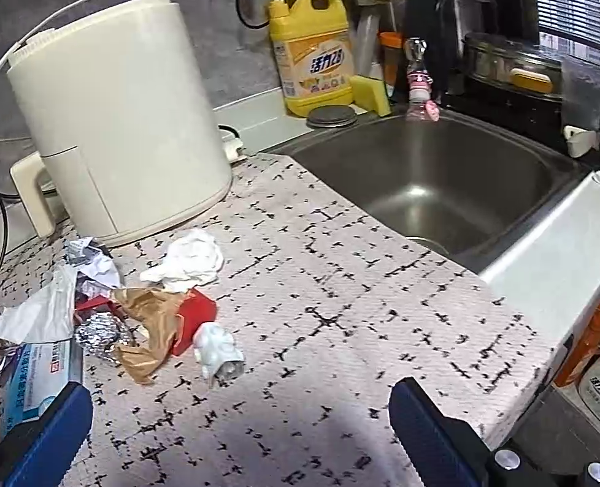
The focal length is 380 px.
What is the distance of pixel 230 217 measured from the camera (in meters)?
0.405

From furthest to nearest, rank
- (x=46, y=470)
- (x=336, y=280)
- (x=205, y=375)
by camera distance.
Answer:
(x=336, y=280)
(x=205, y=375)
(x=46, y=470)

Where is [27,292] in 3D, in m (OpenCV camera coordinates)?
(-0.324, 0.054, 0.365)

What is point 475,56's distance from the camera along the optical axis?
51.8 centimetres

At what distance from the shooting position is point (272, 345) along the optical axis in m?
0.270

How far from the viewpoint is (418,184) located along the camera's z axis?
642mm

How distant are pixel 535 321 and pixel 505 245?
85 millimetres

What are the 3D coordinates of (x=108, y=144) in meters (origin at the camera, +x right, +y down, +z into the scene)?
(-0.182, -0.101, 0.325)

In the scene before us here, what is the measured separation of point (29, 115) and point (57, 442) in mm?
358

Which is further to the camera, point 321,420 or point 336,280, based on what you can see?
point 336,280

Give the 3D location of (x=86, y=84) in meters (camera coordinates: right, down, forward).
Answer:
(-0.190, -0.154, 0.287)

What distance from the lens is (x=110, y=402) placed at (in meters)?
0.239

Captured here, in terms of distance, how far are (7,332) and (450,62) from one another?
2.472 ft

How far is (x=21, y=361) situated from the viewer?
24.8 centimetres

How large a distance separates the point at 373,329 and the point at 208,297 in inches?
5.19

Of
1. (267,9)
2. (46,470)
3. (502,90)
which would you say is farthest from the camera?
(267,9)

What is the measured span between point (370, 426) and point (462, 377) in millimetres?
71

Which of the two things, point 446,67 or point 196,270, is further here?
point 446,67

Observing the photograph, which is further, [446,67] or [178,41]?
[446,67]

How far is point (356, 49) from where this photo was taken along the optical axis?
66.1cm

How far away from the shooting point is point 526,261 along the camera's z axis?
0.298m

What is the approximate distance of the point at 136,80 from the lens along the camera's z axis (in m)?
0.309

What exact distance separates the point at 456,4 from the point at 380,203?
42.4cm
